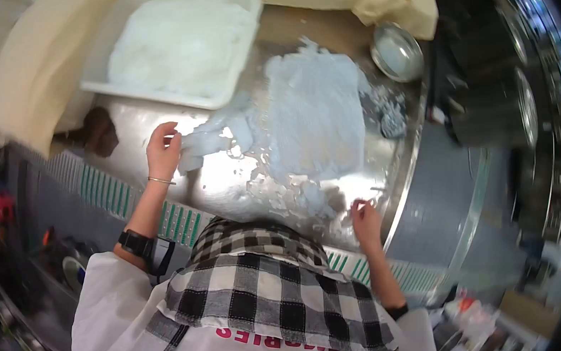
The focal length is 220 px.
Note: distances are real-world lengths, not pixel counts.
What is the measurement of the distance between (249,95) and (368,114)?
307mm

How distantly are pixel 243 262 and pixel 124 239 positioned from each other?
219 mm

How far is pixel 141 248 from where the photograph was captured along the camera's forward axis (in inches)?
11.46

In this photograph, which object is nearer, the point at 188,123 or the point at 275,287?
the point at 275,287

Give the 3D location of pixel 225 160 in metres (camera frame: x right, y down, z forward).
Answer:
(-0.125, -0.034, 0.490)

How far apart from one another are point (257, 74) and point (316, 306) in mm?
484

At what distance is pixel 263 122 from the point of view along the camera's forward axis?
494 millimetres

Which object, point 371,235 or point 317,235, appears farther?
point 317,235

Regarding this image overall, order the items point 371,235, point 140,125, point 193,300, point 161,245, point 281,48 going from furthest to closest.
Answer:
point 281,48 > point 140,125 > point 371,235 > point 161,245 > point 193,300

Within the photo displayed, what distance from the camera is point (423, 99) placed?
489 millimetres

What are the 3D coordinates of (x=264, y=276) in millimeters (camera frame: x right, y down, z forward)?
(-15, 105, 210)

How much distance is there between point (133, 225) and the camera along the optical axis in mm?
296

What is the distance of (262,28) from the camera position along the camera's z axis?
49.4 cm

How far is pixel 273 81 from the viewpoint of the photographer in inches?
19.03

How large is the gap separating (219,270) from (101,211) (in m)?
1.385

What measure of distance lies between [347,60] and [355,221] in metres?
0.400

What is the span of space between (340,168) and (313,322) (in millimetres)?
397

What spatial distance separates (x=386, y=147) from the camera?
1.759 feet

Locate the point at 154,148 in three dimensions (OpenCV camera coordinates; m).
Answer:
(-0.218, -0.046, 0.337)

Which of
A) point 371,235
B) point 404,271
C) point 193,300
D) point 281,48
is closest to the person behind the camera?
point 193,300

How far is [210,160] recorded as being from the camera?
48.7 cm

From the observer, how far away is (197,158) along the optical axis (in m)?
0.479
